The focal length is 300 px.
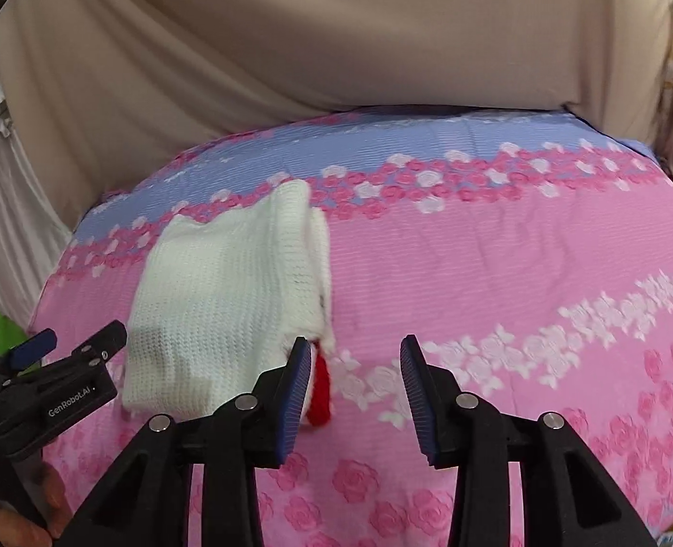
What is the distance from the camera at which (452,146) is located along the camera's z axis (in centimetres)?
43.7

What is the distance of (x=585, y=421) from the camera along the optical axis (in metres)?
0.175

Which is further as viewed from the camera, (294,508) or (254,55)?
(254,55)

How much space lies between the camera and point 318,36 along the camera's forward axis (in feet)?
1.242

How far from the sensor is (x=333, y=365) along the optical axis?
0.883 ft

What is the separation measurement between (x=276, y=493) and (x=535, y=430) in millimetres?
232

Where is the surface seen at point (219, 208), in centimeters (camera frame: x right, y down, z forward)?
(-19.0, -10.4, 45.1)

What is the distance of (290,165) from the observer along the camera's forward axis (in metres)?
0.483

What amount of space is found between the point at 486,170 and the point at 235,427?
45.7 centimetres

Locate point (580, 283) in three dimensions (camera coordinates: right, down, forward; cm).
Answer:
(27.6, 1.1, 25.6)

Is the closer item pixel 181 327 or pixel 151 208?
pixel 181 327

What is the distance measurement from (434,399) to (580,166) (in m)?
0.535

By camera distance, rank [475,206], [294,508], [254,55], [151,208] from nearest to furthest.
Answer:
[294,508], [475,206], [254,55], [151,208]

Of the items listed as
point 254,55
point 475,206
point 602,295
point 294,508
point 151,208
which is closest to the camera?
point 294,508

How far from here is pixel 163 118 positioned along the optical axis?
21.68 inches

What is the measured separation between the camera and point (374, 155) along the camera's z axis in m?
0.458

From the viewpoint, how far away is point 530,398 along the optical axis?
0.679 ft

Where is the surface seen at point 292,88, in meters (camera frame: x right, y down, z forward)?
(-0.095, -0.375, 0.517)

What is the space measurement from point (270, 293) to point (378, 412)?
13.6 centimetres

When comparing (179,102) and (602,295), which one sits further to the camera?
(179,102)

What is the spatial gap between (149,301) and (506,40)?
0.642m

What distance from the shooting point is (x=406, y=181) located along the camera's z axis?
406 mm

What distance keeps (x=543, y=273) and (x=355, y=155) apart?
34.0cm
